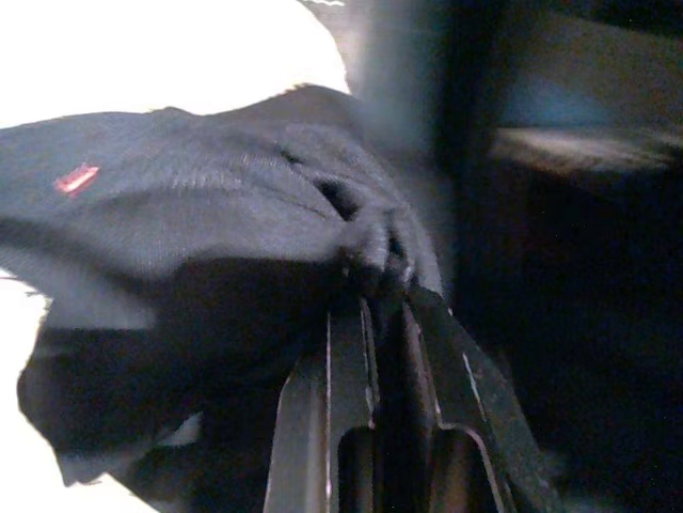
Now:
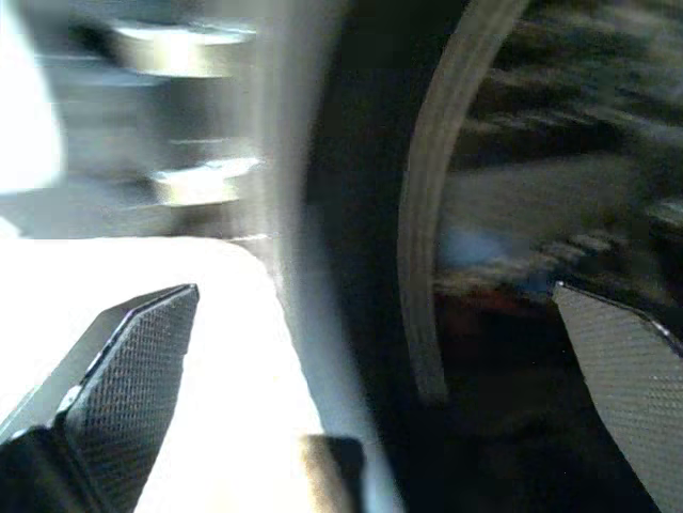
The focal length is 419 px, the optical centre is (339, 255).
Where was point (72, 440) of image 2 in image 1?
on the gripper
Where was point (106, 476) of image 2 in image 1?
on the gripper
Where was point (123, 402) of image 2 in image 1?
on the gripper
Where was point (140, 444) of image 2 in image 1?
on the gripper
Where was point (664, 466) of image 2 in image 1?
on the gripper
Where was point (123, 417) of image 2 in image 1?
on the gripper
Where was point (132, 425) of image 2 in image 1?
on the gripper
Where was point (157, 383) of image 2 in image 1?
on the gripper
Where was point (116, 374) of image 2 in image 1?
on the gripper
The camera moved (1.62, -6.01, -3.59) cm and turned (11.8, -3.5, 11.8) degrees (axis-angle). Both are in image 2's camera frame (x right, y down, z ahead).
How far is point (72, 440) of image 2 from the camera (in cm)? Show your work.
Same point in image 1: it moves with the camera, so can't triangulate
Estimated depth ≈ 6.0 cm
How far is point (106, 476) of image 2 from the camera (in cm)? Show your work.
Same point in image 1: it moves with the camera, so can't triangulate
Estimated depth ≈ 6.7 cm
